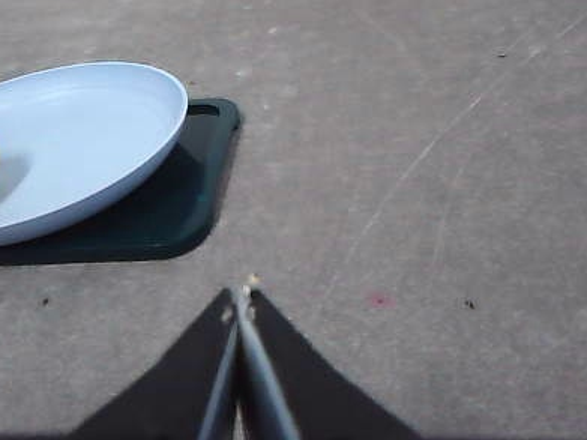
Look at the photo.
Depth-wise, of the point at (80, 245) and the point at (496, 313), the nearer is the point at (496, 313).
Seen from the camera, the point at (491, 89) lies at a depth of 17.7in.
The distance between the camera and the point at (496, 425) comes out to 10.0in.
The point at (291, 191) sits 15.0in from the camera.
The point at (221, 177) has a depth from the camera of 15.5in.
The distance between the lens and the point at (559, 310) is 11.6in.
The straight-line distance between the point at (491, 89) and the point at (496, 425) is 10.2in.
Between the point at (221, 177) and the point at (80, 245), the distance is 3.6in.
